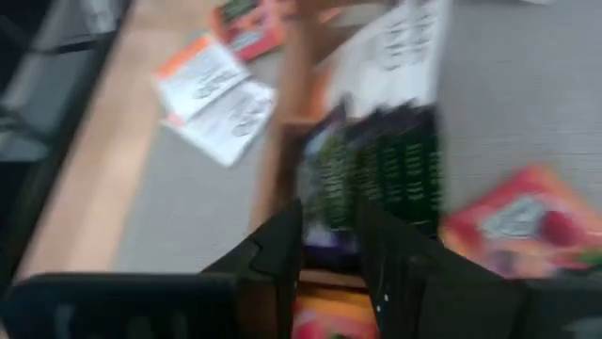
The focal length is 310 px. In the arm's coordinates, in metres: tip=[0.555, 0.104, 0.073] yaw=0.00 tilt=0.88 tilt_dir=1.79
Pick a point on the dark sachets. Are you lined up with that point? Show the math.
Dark sachets: at (386, 169)
Spot straight below the gripper: (333, 225)
Offset right in the picture ≈ 0.022 m
Offset up in the picture ≈ 0.019 m
Picture right, in the arm's axes = (cos(yaw), sin(yaw)) = (cos(0.00), sin(0.00)) = (1.000, 0.000)
Picture up, in the arm's axes = (-sin(yaw), cos(yaw)) = (0.000, 1.000)
Move = offset right × picture right + offset up × picture up = 0.022 × (1.000, 0.000) + 0.019 × (0.000, 1.000) = (0.022, 0.019) m
Goal = tip + move = (0.555, 0.104) + (0.022, 0.019) = (0.577, 0.123) m
Distance to move = √(0.022² + 0.019²) = 0.029 m
Lined up (within 0.02 m)? 0.029 ≥ 0.02, so no
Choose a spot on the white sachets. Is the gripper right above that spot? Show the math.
White sachets: at (400, 42)
Spot straight below the gripper: (333, 225)
Offset right in the picture ≈ 0.038 m
Offset up in the picture ≈ 0.089 m
Picture right, in the arm's axes = (cos(yaw), sin(yaw)) = (cos(0.00), sin(0.00)) = (1.000, 0.000)
Picture up, in the arm's axes = (-sin(yaw), cos(yaw)) = (0.000, 1.000)
Move = offset right × picture right + offset up × picture up = 0.038 × (1.000, 0.000) + 0.089 × (0.000, 1.000) = (0.038, 0.089) m
Goal = tip + move = (0.555, 0.104) + (0.038, 0.089) = (0.593, 0.193) m
Distance to move = √(0.038² + 0.089²) = 0.097 m
Lined up (within 0.02 m)? 0.097 ≥ 0.02, so no
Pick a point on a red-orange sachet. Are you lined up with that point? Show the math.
Red-orange sachet: at (522, 221)
Spot straight below the gripper: (333, 225)
Offset right in the picture ≈ 0.089 m
Offset up in the picture ≈ 0.014 m
Picture right, in the arm's axes = (cos(yaw), sin(yaw)) = (cos(0.00), sin(0.00)) = (1.000, 0.000)
Picture up, in the arm's axes = (-sin(yaw), cos(yaw)) = (0.000, 1.000)
Move = offset right × picture right + offset up × picture up = 0.089 × (1.000, 0.000) + 0.014 × (0.000, 1.000) = (0.089, 0.014) m
Goal = tip + move = (0.555, 0.104) + (0.089, 0.014) = (0.644, 0.118) m
Distance to move = √(0.089² + 0.014²) = 0.090 m
Lined up (within 0.02 m)? 0.090 ≥ 0.02, so no
